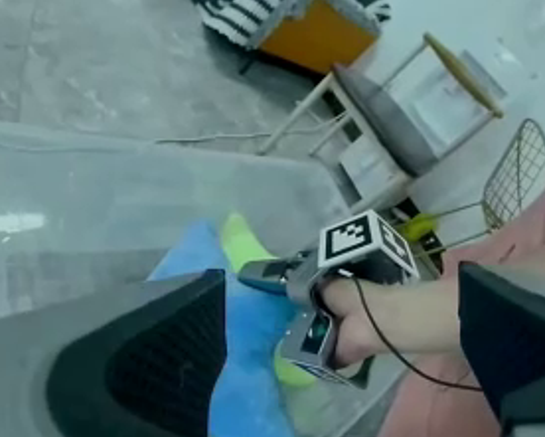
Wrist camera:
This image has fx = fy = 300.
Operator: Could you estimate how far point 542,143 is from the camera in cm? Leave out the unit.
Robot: 85.6
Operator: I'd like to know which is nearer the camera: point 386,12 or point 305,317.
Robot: point 305,317
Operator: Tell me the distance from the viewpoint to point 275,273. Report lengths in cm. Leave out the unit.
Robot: 34.2
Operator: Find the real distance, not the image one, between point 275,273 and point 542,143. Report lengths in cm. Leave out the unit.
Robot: 119.5
